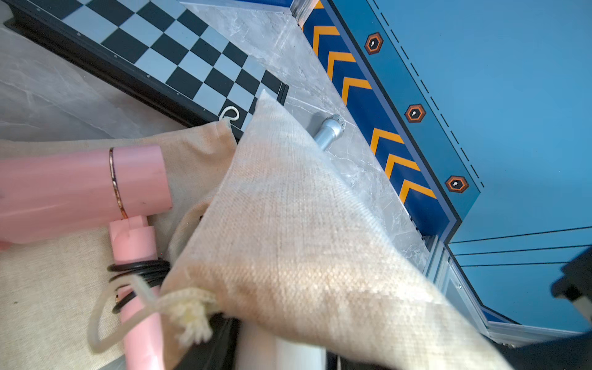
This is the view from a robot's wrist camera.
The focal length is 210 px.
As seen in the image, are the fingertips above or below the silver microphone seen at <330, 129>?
Below
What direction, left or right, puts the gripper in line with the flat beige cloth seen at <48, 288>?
left
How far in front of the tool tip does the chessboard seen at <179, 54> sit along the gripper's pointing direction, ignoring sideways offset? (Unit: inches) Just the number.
10.7
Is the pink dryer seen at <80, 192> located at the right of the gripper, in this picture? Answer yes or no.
No
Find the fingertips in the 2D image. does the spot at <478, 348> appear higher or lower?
Lower
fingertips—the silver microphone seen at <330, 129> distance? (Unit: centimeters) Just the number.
36.9
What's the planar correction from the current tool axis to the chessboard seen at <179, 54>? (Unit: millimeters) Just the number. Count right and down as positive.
-153, -106
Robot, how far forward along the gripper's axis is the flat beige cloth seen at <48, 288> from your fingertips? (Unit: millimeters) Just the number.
60
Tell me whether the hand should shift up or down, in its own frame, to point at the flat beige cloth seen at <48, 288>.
down
